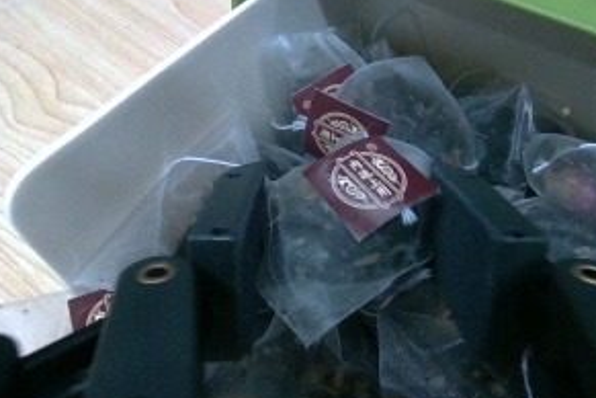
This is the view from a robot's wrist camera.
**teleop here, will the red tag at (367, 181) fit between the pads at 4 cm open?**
yes

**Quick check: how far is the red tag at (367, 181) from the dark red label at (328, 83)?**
Roughly 4.7 cm in a straight line.

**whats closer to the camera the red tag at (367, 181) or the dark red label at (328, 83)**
It's the red tag.

